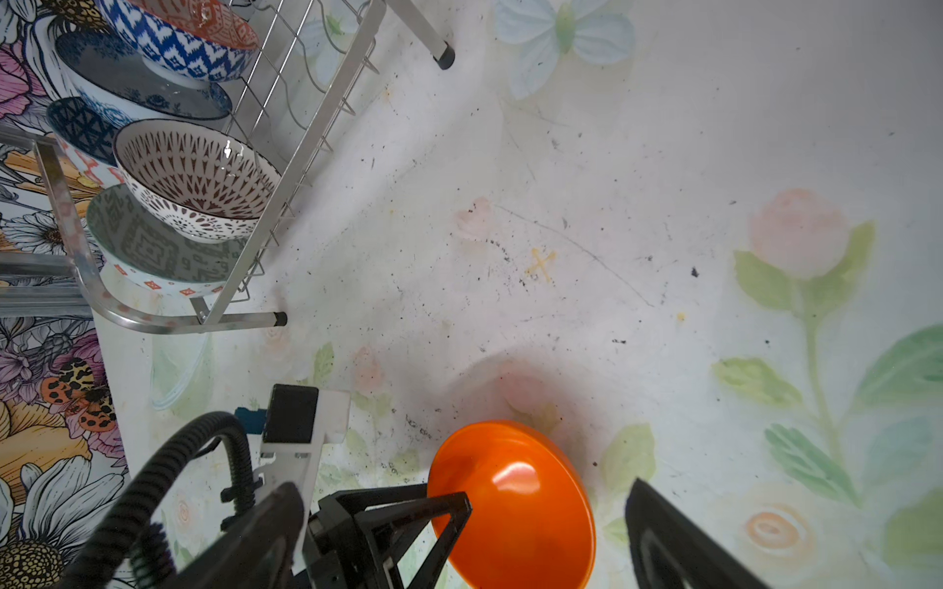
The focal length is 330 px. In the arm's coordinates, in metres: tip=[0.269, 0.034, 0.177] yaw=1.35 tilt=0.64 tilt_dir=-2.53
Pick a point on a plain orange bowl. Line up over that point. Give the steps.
Plain orange bowl: pixel (525, 543)
Where the gripper would land: (569, 373)
Gap right in the picture ≈ -0.021 m
Gap up in the picture ≈ -0.105 m
Picture right, in the arm's axes = (cos(yaw), sin(yaw)) = (cos(1.35), sin(1.35)) = (0.219, 0.976)
Picture up, in the arm's axes = (-sin(yaw), cos(yaw)) = (-0.976, 0.219)
Move = gap right × picture right + gap up × picture up = -0.021 × (0.219, 0.976) + (-0.105) × (-0.976, 0.219) = (0.098, -0.043) m
Target = tip + move = (0.269, 0.034) + (0.098, -0.043) = (0.367, -0.009) m
Distance to move = √(0.098² + (-0.043)²) = 0.107 m
Lined up before moving (within 0.02 m)? 0.107 ≥ 0.02, so no
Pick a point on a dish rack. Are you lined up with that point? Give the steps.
Dish rack: pixel (221, 320)
Where the gripper would land: (569, 373)
Gap right in the picture ≈ -0.322 m
Gap up in the picture ≈ 0.032 m
Picture right, in the arm's axes = (cos(yaw), sin(yaw)) = (cos(1.35), sin(1.35)) = (0.219, 0.976)
Picture up, in the arm's axes = (-sin(yaw), cos(yaw)) = (-0.976, 0.219)
Move = gap right × picture right + gap up × picture up = -0.322 × (0.219, 0.976) + 0.032 × (-0.976, 0.219) = (-0.102, -0.307) m
Target = tip + move = (0.269, 0.034) + (-0.102, -0.307) = (0.167, -0.273) m
Distance to move = √((-0.102)² + (-0.307)²) = 0.324 m
Lined up (within 0.02 m)? 0.324 ≥ 0.02, so no
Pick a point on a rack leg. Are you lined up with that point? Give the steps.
Rack leg: pixel (443, 54)
Where the gripper would land: (569, 373)
Gap right in the picture ≈ -0.098 m
Gap up in the picture ≈ 0.237 m
Picture right, in the arm's axes = (cos(yaw), sin(yaw)) = (cos(1.35), sin(1.35)) = (0.219, 0.976)
Picture up, in the arm's axes = (-sin(yaw), cos(yaw)) = (-0.976, 0.219)
Move = gap right × picture right + gap up × picture up = -0.098 × (0.219, 0.976) + 0.237 × (-0.976, 0.219) = (-0.253, -0.044) m
Target = tip + move = (0.269, 0.034) + (-0.253, -0.044) = (0.016, -0.010) m
Distance to move = √((-0.253)² + (-0.044)²) = 0.257 m
Lined up (within 0.02 m)? 0.257 ≥ 0.02, so no
